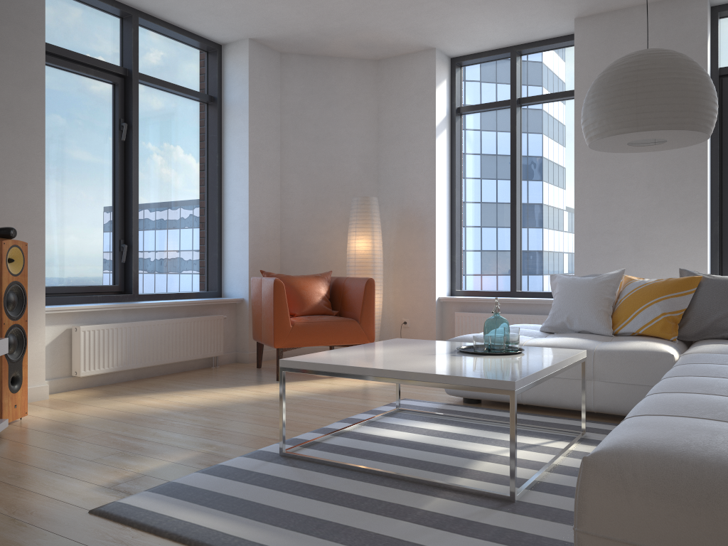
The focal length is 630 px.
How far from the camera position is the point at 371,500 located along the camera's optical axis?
7.46 feet

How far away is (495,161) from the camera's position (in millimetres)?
6232

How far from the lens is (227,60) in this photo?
595 cm

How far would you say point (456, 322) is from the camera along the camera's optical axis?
19.7 ft

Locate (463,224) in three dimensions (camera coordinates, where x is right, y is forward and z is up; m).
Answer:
(1.01, 6.41, 0.50)

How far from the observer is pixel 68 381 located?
445cm

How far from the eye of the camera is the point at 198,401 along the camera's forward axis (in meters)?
4.10

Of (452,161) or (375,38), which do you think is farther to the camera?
(452,161)

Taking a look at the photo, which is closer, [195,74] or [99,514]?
[99,514]

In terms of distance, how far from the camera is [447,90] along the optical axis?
6.29 metres

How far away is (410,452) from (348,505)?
27.8 inches

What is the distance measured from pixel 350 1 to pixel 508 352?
3.37 meters

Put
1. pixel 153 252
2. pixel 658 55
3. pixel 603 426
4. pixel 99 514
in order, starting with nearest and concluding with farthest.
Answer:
pixel 99 514 → pixel 658 55 → pixel 603 426 → pixel 153 252

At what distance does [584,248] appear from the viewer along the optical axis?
5.32 meters

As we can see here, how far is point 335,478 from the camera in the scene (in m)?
2.51

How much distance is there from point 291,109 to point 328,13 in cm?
119

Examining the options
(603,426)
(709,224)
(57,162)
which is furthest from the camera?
(709,224)

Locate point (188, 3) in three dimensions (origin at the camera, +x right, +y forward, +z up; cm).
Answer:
(-141, 506, 217)

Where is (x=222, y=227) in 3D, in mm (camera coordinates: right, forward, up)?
(-1340, 5985, 429)

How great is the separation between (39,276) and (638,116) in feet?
12.0

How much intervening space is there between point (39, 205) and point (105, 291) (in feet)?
3.53

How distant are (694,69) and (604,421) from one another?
1895 millimetres

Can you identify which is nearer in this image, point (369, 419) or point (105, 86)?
point (369, 419)
